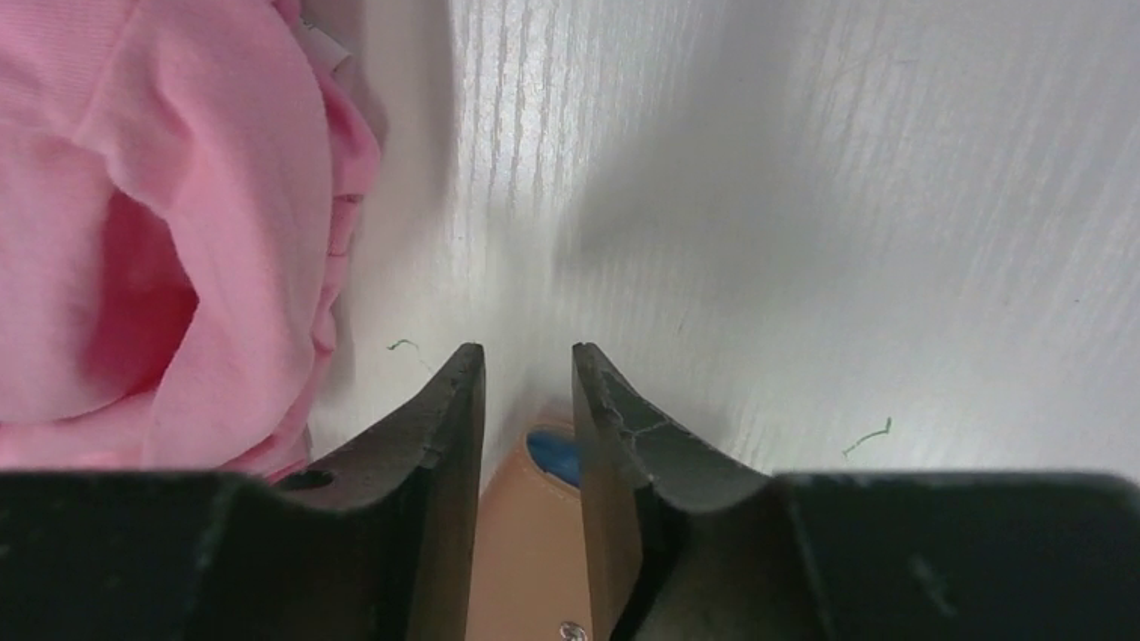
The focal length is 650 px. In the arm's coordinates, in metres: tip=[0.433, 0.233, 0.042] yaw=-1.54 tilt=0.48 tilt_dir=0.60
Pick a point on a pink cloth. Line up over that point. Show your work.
Pink cloth: pixel (139, 157)
Going straight down, the gripper lands at: (559, 291)
Error right in the picture ≈ -0.057 m
Error up in the picture ≈ 0.053 m
Picture right, in the arm's axes = (cos(yaw), sin(yaw)) = (cos(-1.54), sin(-1.54)) = (0.031, -1.000)
Picture up, in the arm's axes = (-sin(yaw), cos(yaw)) = (1.000, 0.031)
Move = error right × picture right + error up × picture up = -0.057 × (0.031, -1.000) + 0.053 × (1.000, 0.031) = (0.051, 0.059) m
Goal = tip + move = (0.433, 0.233) + (0.051, 0.059) = (0.484, 0.292) m
Distance to move = √(0.051² + 0.059²) = 0.078 m
Lined up to begin with (within 0.02 m)? 0.078 ≥ 0.02, so no
